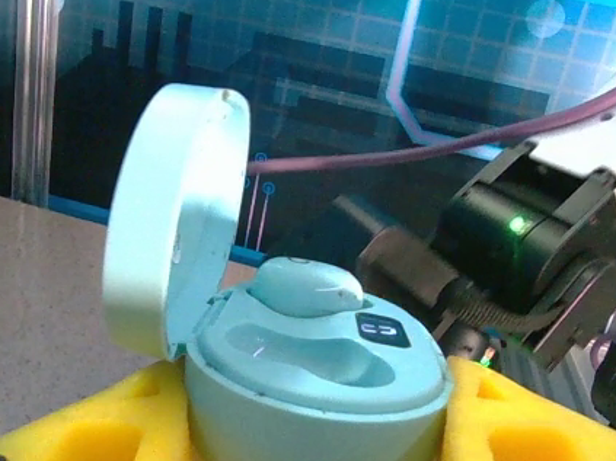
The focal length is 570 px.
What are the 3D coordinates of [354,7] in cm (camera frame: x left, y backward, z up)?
(-5.8, -68.3, 27.5)

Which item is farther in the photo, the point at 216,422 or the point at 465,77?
the point at 465,77

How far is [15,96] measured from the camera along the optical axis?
786 millimetres

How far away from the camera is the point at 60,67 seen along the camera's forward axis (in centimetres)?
79.4

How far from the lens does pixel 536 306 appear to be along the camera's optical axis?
0.242m

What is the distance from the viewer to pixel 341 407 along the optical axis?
68 millimetres

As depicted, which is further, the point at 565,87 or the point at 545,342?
the point at 565,87

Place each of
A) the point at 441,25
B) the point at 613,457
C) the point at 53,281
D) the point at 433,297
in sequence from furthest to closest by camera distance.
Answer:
the point at 441,25 > the point at 53,281 > the point at 433,297 > the point at 613,457

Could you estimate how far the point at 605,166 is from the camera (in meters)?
0.253

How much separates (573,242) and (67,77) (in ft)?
2.476

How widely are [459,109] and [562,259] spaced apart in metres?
0.495

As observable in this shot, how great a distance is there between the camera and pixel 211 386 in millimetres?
72

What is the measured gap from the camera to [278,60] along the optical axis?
725 millimetres

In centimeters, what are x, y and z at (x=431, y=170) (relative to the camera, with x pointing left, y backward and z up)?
(-16.0, -73.1, 7.8)

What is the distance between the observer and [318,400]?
6.8cm

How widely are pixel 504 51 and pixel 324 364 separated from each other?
2.206 feet

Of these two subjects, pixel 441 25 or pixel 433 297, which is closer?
pixel 433 297

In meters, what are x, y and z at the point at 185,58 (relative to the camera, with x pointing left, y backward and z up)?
(0.165, -0.751, 0.232)

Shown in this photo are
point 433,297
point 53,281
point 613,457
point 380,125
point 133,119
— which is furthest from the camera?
point 133,119

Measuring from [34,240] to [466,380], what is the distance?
725mm

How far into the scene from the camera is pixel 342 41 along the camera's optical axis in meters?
0.700

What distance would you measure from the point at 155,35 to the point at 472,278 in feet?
2.056

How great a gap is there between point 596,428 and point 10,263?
0.687 m
